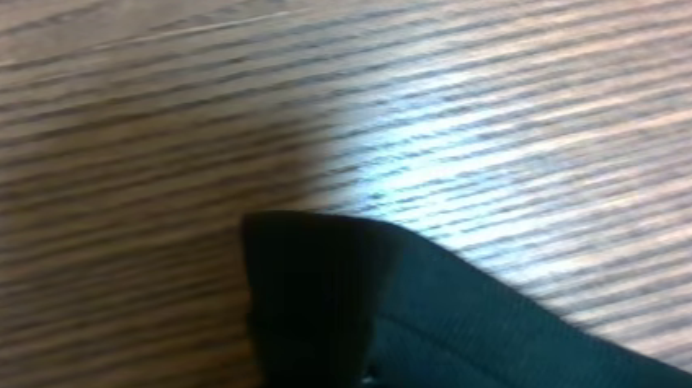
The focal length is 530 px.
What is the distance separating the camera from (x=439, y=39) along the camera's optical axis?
105 mm

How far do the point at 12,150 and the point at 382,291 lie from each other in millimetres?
74

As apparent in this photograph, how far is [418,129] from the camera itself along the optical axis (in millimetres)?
104

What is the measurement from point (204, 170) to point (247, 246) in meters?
0.017

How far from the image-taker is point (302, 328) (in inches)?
3.84

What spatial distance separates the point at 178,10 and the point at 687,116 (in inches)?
4.12

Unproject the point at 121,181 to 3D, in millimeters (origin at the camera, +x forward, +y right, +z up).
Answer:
(98, -42, 2)

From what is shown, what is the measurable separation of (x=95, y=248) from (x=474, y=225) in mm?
72

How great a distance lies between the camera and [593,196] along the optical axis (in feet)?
0.354

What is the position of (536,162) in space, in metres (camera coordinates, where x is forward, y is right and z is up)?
(0.107, 0.038, 0.006)

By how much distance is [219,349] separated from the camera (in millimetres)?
99

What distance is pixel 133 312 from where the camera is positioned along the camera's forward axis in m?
0.097

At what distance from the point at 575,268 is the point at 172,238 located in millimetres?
79

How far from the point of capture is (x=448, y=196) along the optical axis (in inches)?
4.11

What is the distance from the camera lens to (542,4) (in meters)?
0.108

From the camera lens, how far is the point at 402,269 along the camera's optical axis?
0.101 m

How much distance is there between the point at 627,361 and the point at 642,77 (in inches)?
2.25

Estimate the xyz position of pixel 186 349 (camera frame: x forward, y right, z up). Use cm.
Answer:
(9.8, -3.0, -2.9)
